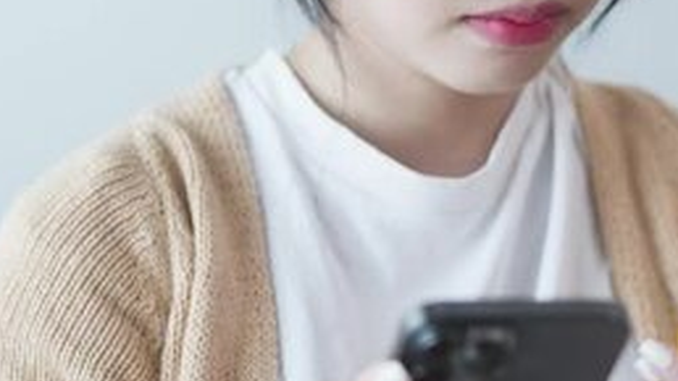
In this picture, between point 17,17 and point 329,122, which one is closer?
point 329,122

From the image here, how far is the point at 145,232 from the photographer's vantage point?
87 centimetres

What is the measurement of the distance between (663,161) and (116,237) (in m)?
0.34

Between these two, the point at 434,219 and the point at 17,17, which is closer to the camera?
the point at 434,219

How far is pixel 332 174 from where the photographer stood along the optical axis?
92 cm

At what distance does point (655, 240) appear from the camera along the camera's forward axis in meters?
0.97

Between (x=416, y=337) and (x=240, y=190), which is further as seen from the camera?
(x=240, y=190)

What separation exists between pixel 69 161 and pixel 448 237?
0.21 m

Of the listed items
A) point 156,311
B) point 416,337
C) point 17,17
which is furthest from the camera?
point 17,17

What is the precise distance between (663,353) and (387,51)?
310 millimetres

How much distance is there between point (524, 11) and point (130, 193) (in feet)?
0.75

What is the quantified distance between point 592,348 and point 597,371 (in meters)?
0.02

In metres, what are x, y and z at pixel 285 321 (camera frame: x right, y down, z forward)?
(-0.03, 0.07, 0.89)

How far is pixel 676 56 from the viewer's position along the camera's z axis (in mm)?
1348

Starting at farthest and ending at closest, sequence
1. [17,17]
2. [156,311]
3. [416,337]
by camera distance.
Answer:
[17,17]
[156,311]
[416,337]

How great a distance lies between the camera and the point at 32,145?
1.26 meters

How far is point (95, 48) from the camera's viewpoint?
125cm

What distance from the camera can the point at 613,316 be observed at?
23.8 inches

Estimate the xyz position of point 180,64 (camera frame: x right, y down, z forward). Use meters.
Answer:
(-0.12, -0.10, 1.27)

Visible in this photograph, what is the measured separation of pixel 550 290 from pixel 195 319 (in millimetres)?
200

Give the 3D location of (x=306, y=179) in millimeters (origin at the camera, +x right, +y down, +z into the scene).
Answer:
(-18, -6, 924)

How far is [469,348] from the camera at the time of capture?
1.91ft

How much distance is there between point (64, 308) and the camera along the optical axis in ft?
2.76
